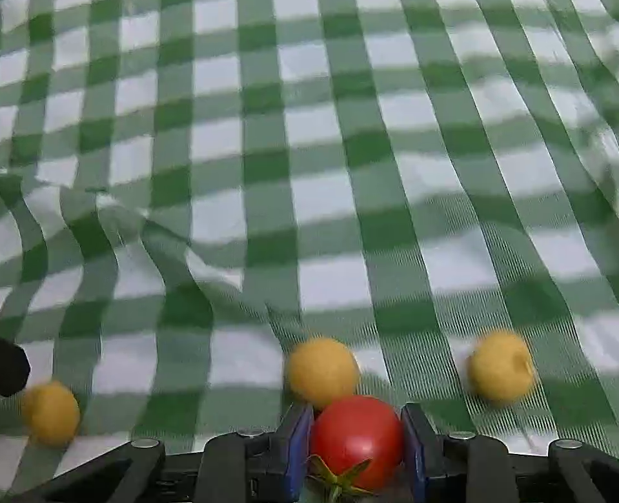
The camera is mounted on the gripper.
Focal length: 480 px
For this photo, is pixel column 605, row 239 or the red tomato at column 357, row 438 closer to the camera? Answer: The red tomato at column 357, row 438
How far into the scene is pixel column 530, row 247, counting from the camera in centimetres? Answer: 22 centimetres
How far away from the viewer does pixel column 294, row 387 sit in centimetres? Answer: 18 centimetres
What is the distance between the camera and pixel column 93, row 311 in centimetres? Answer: 24 centimetres
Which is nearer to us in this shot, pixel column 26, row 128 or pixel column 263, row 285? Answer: Pixel column 263, row 285
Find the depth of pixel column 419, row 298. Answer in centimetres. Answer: 21 centimetres
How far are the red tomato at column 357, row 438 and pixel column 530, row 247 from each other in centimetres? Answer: 15 centimetres
